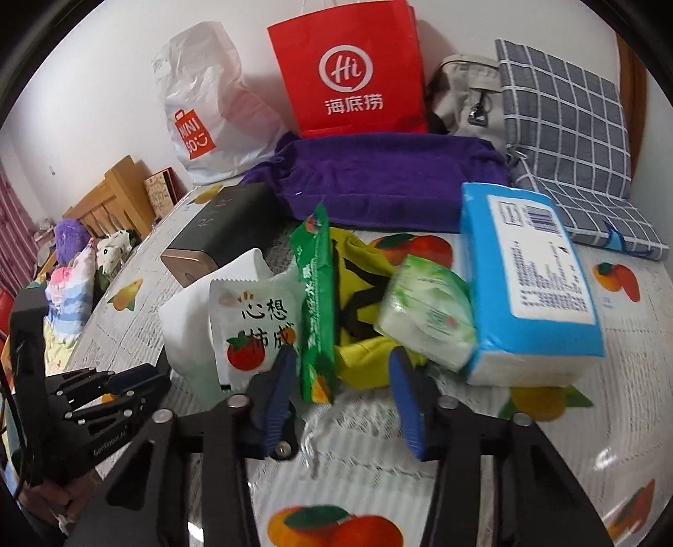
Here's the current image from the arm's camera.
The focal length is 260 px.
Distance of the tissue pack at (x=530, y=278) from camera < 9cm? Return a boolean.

false

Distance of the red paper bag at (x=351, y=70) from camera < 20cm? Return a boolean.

false

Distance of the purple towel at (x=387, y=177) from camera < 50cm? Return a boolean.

true

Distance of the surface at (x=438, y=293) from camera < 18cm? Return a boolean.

true

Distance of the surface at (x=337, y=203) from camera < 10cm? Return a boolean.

false

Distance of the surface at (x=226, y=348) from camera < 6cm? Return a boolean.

false

